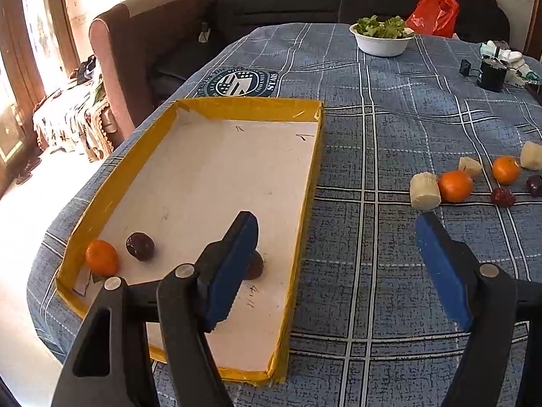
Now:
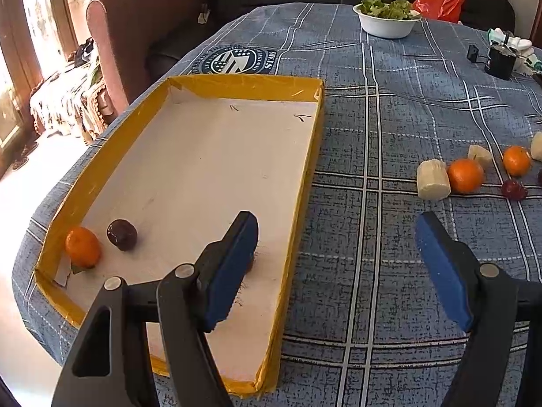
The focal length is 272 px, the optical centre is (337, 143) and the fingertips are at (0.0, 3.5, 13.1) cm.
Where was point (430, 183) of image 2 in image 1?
[422, 194]
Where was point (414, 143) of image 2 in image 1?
[408, 157]
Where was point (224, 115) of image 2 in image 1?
[230, 135]
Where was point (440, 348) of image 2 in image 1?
[433, 342]
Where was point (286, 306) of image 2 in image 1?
[293, 306]
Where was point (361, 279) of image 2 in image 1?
[360, 281]
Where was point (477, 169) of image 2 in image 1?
[467, 180]
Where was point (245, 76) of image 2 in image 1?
[249, 98]
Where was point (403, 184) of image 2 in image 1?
[398, 195]
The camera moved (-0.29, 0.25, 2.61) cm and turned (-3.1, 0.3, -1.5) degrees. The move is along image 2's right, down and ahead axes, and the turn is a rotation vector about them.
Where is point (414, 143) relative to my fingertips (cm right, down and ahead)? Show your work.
Match in image 1: (408, 157)
Lens distortion: small
Corrected for the turn = (408, 157) rotated by (3.1, -0.3, 1.5) degrees = (406, 144)
Disparity in x = 406 − 414 = -8 px, too small to triangulate
Estimated depth ≈ 30.4 cm
Right of the camera ≈ 8.8 cm
Down from the camera ≈ 0.0 cm
From the fingertips = (right, down, depth) − fingertips = (8.8, 0.0, 30.4) − (0.0, 3.5, 13.1) = (8.8, -3.5, 17.3) cm
If I closed now, would that point be between the fingertips? no
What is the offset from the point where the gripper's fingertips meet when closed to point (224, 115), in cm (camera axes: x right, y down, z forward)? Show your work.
Match in image 1: (230, 135)
Lens distortion: small
Corrected for the turn = (230, 135) rotated by (3.1, -0.3, 1.5) degrees = (228, 117)
Disparity in x = 228 − 224 = 4 px, too small to triangulate
Estimated depth ≈ 32.5 cm
Right of the camera ≈ -14.4 cm
Down from the camera ≈ -3.6 cm
From the fingertips = (right, down, depth) − fingertips = (-14.4, -3.6, 32.5) − (0.0, 3.5, 13.1) = (-14.4, -7.1, 19.4) cm
If I closed now, would that point be between the fingertips? no
